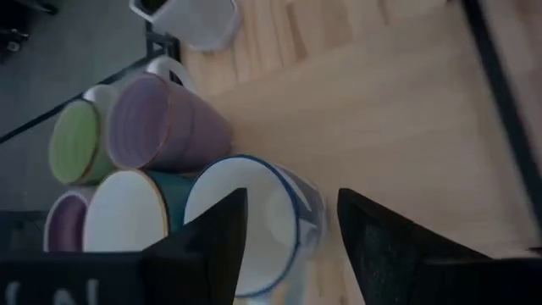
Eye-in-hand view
The sideways correction needed to align the end effector with the lilac mug at [168, 131] is 92 millimetres left.
The lateral correction needed for the teal mug at [136, 207] is to the left.
Relative to the end effector, the light green mug at [80, 161] falls on the left.
The along-axis distance from the fingertips to the blue-patterned white mug at [286, 207] works out to 36 millimetres.
The sideways correction needed to align the end effector with the blue-patterned white mug at [286, 207] is 3 millimetres left.
Counting only the direction the gripper points, the light green mug at [80, 161] is ahead of the jaw tips by 136 millimetres.
